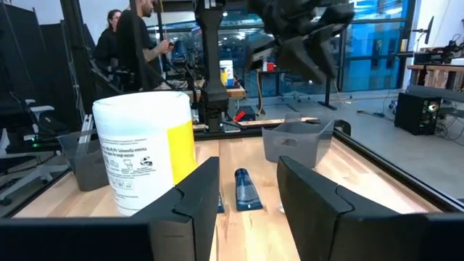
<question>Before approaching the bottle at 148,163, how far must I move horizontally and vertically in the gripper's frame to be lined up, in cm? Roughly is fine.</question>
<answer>Shift 9 centimetres left and 6 centimetres down.</answer>
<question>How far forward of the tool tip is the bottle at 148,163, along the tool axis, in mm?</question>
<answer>About 118 millimetres.</answer>
